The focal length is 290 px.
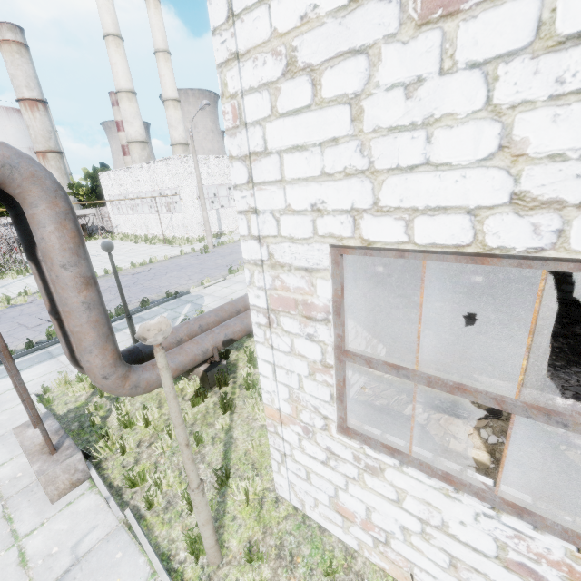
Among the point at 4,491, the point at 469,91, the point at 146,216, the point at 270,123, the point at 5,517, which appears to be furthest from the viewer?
the point at 146,216

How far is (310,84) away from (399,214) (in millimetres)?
1181

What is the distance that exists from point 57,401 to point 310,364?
7249mm

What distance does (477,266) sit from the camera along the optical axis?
9992 millimetres

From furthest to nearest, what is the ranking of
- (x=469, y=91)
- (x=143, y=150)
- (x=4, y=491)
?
1. (x=143, y=150)
2. (x=4, y=491)
3. (x=469, y=91)

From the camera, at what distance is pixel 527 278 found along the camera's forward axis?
36.1ft

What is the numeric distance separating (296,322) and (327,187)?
4.55ft

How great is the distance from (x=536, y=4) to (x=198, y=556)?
5804 mm

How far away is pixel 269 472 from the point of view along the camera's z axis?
4809mm

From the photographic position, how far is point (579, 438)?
4.45 meters

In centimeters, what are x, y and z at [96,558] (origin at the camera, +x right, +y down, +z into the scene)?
(-257, 355, 385)

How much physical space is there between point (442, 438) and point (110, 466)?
219 inches

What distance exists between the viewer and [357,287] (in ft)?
16.7

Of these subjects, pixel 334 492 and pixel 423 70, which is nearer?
pixel 423 70

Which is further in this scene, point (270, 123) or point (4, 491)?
point (4, 491)

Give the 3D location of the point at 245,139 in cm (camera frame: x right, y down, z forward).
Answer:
(-42, -140, 270)

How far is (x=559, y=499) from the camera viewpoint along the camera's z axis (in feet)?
11.8

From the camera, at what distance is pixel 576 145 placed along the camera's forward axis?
57.6 inches

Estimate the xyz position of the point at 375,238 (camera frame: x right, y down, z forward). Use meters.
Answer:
(0.66, -0.40, 2.25)

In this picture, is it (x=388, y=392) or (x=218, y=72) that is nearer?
(x=218, y=72)

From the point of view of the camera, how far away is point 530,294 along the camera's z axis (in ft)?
31.5

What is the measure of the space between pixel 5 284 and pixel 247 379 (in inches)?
830

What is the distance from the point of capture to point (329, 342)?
2861mm
